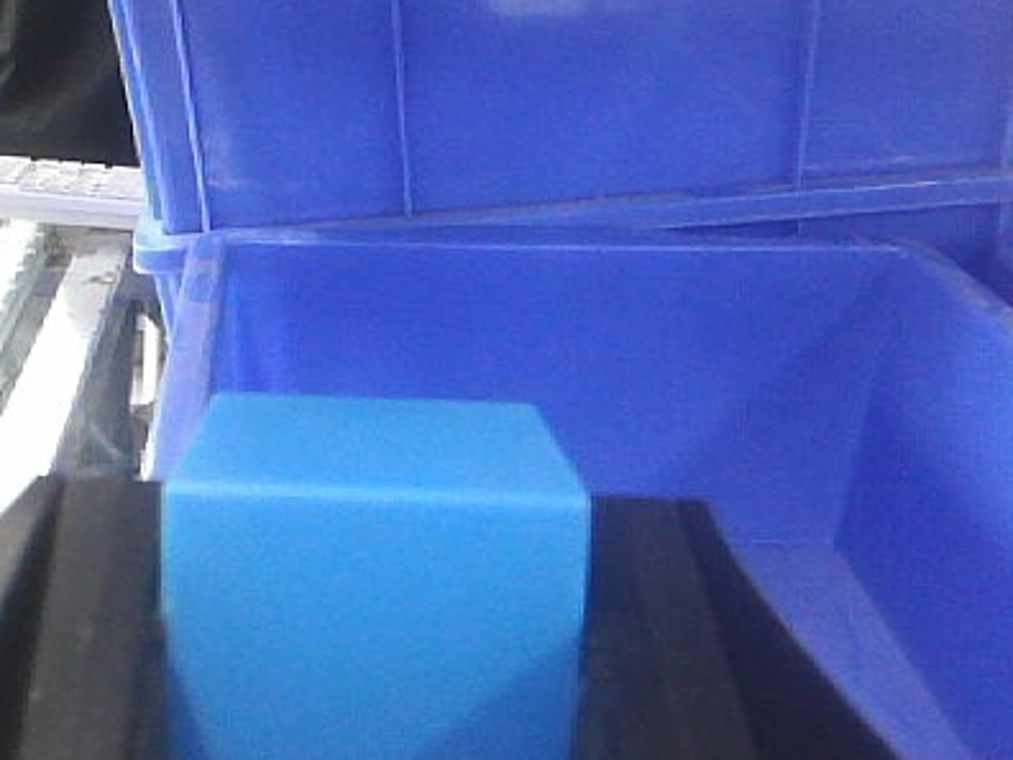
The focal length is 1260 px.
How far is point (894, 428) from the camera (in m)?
0.597
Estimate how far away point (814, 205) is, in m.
0.607
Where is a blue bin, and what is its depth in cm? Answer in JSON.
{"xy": [773, 385], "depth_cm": 62.2}
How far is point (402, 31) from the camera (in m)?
0.585
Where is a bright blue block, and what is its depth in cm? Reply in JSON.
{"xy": [369, 633], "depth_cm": 10.4}
